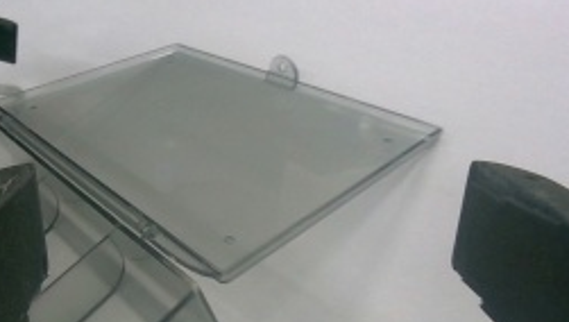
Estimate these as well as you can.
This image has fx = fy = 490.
the lid at (x=211, y=146) compared to the surface at (x=352, y=307), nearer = surface at (x=352, y=307)
the surface at (x=318, y=207) z-depth (centimeters) = 20.1
distance to the surface at (x=515, y=26) minus distance to the surface at (x=320, y=227) (centimeters) = 6.9
the surface at (x=343, y=105) depth estimate (centimeters) = 24.5
the surface at (x=445, y=37) depth from viewpoint (centimeters) = 26.8
sensor-to-surface at (x=352, y=1) distance (centimeters) = 31.5
the lid at (x=211, y=146) to the surface at (x=352, y=307) straight line (centimeters) = 11.1
